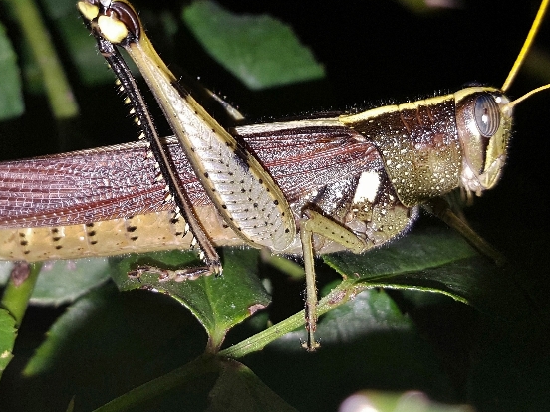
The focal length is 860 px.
Estimate the distance that separates the green leaf at (436, 270) and the grasshopper at (219, 176).
=> ~0.8 inches.
Estimate the camera's range to the grasshopper.
=> ~3.1 inches.
What's the camera's distance to the spot at pixel (55, 11)?
=> ~3.8 inches.
What's the depth of the green leaf at (436, 270) in this frame?
=> ~2.9 inches.
Find the distance between the spot at pixel (180, 251) and the camera.
=> ~3.2 inches.
How far does the spot at pixel (157, 246) lie from the point of view of this shot?
=> ~3.2 inches.
Tell me the distance from the viewpoint to the spot at pixel (464, 151).
=> ~3.3 inches.
